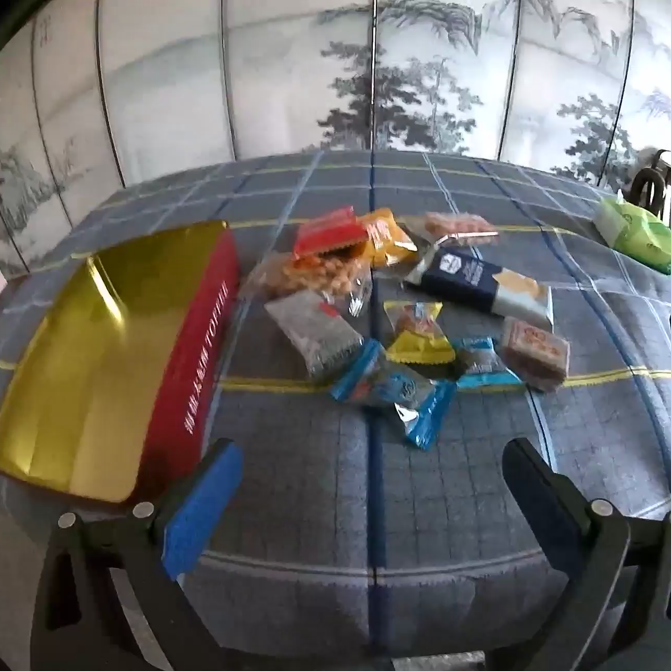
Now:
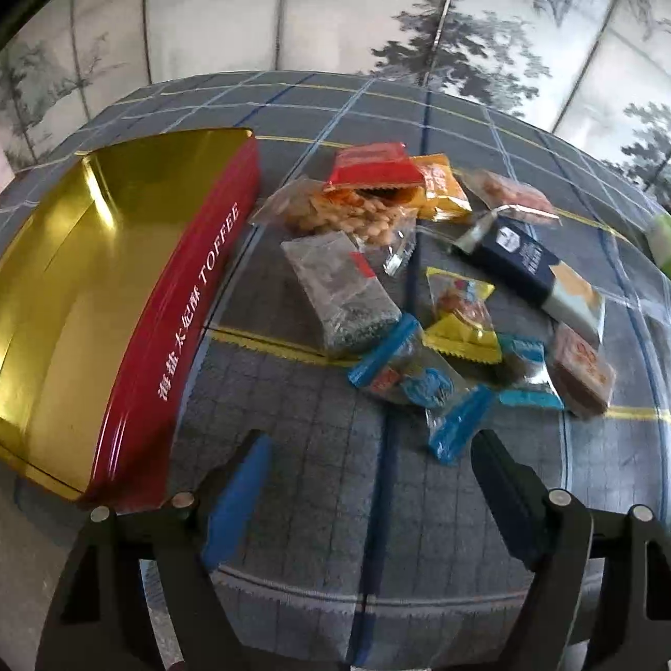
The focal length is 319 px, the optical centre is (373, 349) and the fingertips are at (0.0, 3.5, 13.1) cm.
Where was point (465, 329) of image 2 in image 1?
[420, 340]
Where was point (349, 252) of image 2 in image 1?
[317, 303]
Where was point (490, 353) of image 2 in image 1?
[445, 354]
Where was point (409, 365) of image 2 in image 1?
[378, 376]
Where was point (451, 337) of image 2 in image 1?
[409, 349]
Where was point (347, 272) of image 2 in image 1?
[317, 317]
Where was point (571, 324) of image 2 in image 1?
[518, 316]
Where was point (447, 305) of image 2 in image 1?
[402, 326]
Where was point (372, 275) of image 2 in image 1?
[336, 315]
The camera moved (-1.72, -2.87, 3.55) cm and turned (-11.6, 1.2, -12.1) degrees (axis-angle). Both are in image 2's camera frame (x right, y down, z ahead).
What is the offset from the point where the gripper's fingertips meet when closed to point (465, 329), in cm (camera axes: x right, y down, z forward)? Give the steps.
Same point in image 1: (420, 340)
Lens distortion: small
Without the rotation = (420, 340) rotated by (11.6, -1.2, 12.1) degrees = (422, 284)
Shift in y = 284 - 329 = -45 px
Pixels from centre = 284 - 349 = -65 px
Depth = (focal length * move down - pixels from centre * move ahead) / shift = (319 * (-2.87) - (-65) * 3.55) / (-45) = (-915.53 - (-230.75)) / (-45) = -684.78 / (-45) = 15.2 cm
Right of the camera = (x - centre x) * depth / focal length = (465 - 373) * 15.2 / 319 = 4.4 cm
Down from the camera = (y - centre y) * depth / focal length = (329 - 349) * 15.2 / 319 = -1.0 cm
From the fingertips = (right, down, depth) - fingertips = (4.4, -1.0, 15.2) - (0.0, 3.5, 13.1) = (4.4, -4.5, 2.1) cm
Between the fingers? no
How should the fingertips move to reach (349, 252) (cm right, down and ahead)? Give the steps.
Same point in image 1: (317, 303)
Lens distortion: small
Without the rotation = (317, 303) rotated by (11.6, -1.2, 12.1) degrees = (325, 222)
Shift in y = 222 - 252 = -30 px
Pixels from centre = 222 - 349 = -127 px
Depth = (focal length * move down - pixels from centre * move ahead) / shift = (319 * (-2.87) - (-127) * 3.55) / (-30) = (-915.53 - (-450.85)) / (-30) = -464.68 / (-30) = 15.5 cm
Right of the camera: about -1.2 cm
Down from the camera: about -4.9 cm
From the fingertips = (right, down, depth) - fingertips = (-1.2, -4.9, 15.5) - (0.0, 3.5, 13.1) = (-1.2, -8.4, 2.4) cm
Between the fingers? no
